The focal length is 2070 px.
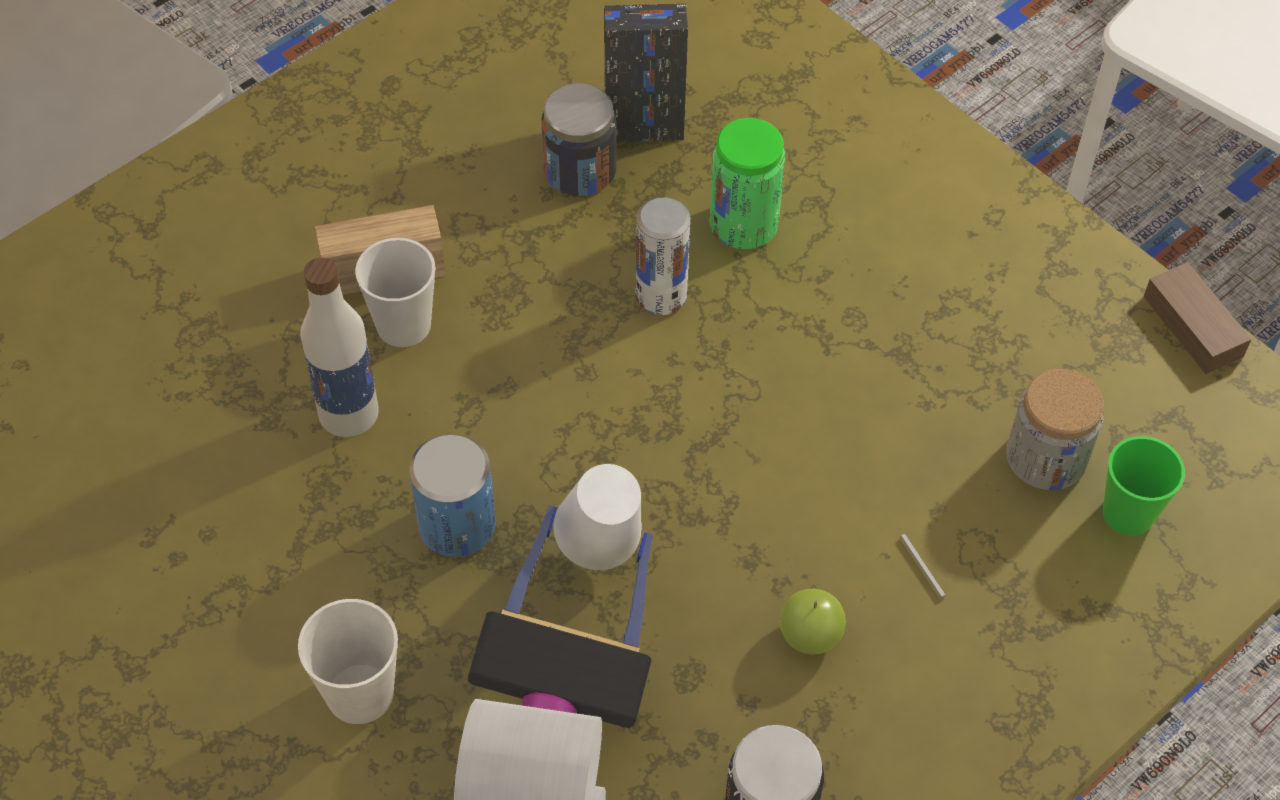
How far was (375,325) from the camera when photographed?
2092 millimetres

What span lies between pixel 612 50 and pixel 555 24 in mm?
237

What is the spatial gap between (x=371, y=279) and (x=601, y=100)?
1.014ft

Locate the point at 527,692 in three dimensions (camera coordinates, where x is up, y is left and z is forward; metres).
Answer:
(-0.256, 0.099, 1.811)

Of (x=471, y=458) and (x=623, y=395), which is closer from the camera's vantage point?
(x=471, y=458)

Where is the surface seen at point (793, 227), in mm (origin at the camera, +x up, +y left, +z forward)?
(183, -163, 2193)

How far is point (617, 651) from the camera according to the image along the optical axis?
5.993ft

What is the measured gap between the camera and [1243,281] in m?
3.196

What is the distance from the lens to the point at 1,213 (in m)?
2.666

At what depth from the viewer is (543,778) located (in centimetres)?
153.3

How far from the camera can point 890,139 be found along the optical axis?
2262 millimetres

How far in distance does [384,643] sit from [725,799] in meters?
0.335

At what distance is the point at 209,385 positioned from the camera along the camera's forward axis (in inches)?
81.69

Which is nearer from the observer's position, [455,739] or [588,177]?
[455,739]

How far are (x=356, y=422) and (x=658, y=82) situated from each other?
1.606 feet

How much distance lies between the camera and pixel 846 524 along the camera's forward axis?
1991 mm

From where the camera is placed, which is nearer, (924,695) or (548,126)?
(924,695)

